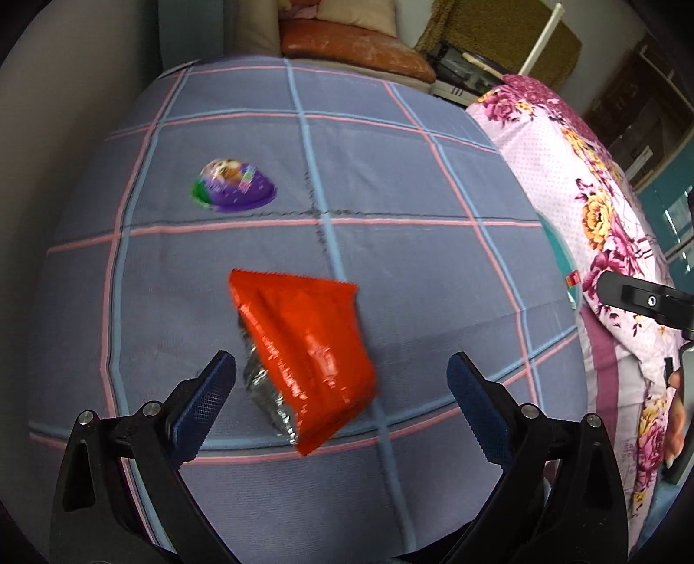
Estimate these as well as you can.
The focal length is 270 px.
depth reading for the point at (429, 465) (millimetres): 144
far object the point at (211, 410) vs the point at (429, 331): point at (429, 331)
measured distance the point at (211, 410) to the point at (429, 331) (millimetres): 156
camera-to-point at (402, 363) distance (millimetres): 172
the point at (242, 247) or the point at (311, 431) farther away: point at (242, 247)
